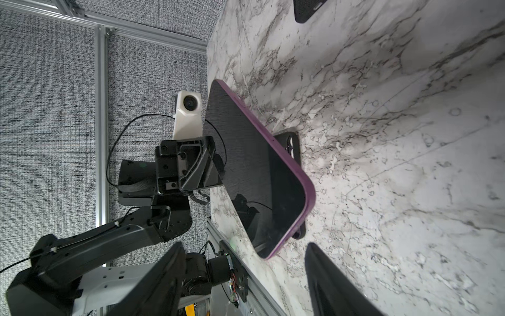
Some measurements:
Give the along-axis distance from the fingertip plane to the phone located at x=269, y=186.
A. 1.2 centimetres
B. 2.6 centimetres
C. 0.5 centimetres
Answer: B. 2.6 centimetres
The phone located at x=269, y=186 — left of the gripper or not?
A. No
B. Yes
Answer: A. No
